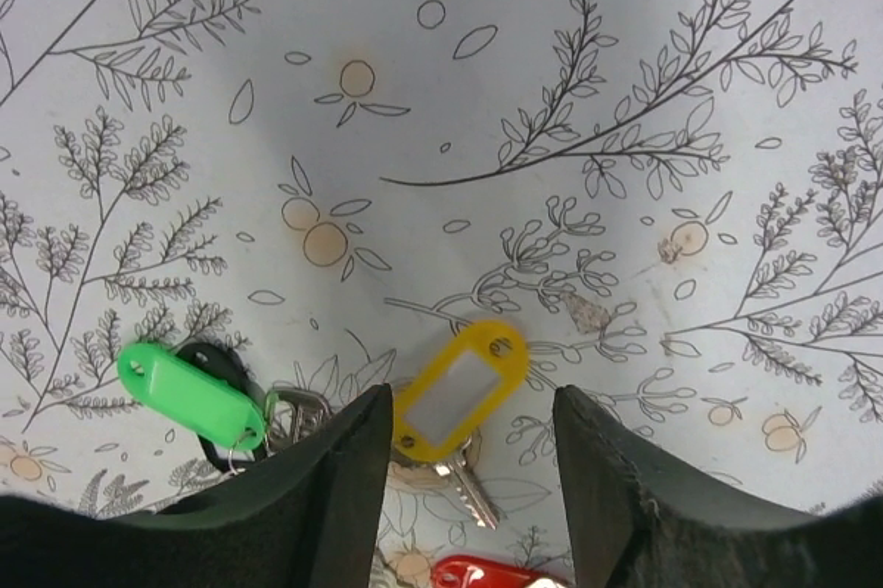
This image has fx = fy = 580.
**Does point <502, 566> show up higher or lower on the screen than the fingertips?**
Lower.

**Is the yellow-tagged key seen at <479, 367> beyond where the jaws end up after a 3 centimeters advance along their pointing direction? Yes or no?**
No.

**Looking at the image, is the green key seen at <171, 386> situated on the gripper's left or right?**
left

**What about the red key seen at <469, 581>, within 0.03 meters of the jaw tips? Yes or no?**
No.

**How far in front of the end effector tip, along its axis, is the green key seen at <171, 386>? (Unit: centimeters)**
1.3

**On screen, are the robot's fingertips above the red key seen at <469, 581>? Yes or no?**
Yes.

